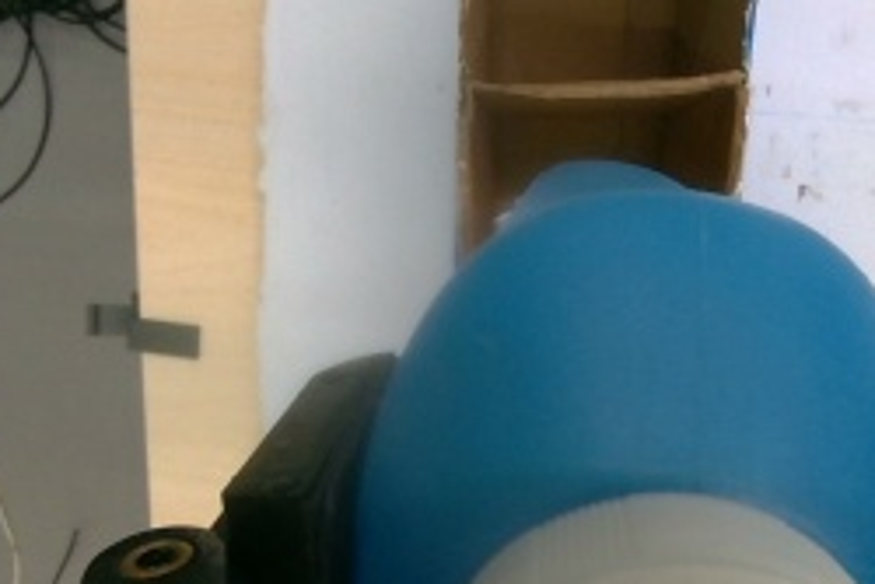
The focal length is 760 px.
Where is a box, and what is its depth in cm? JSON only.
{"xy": [603, 19], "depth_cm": 40.4}
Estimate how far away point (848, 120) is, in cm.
41.8
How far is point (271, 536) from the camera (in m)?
0.07
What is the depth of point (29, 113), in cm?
108.4
